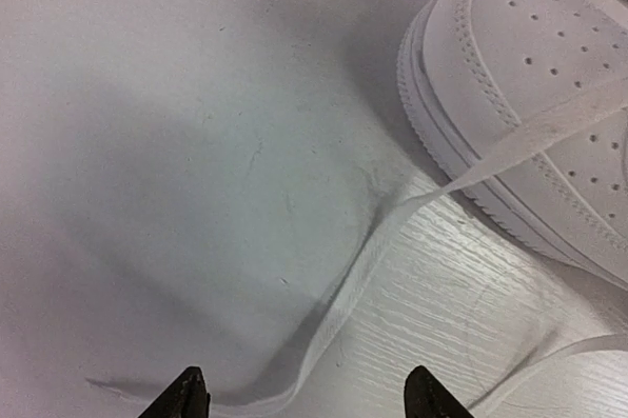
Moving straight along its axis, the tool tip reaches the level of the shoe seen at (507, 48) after 3 centimetres.
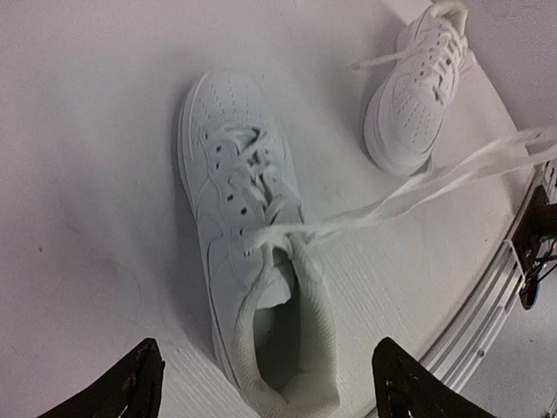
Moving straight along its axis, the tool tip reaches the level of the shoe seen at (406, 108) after 23 centimetres.
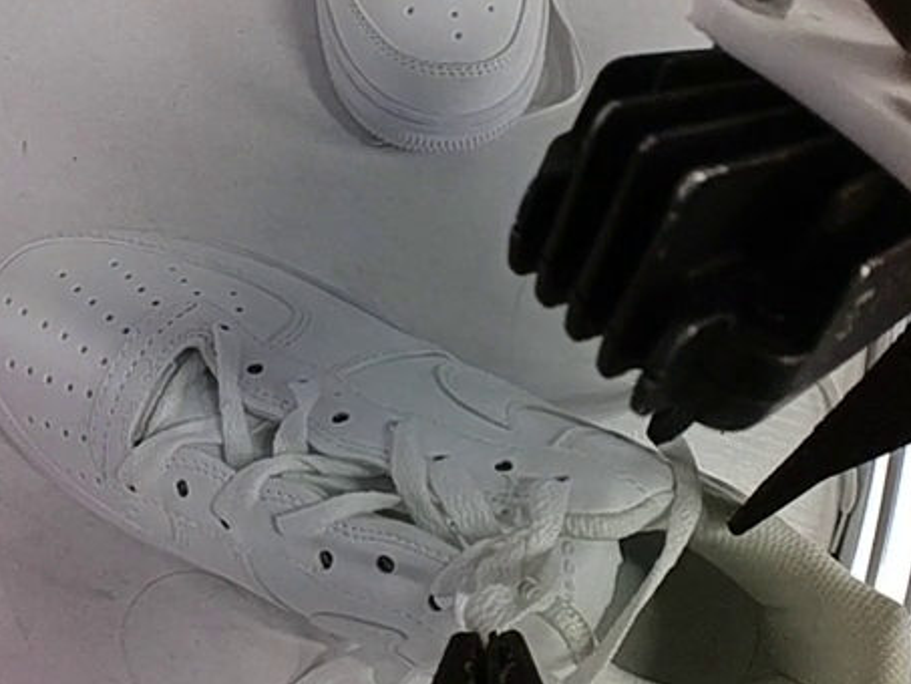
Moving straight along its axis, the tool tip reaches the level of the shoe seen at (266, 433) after 6 centimetres.
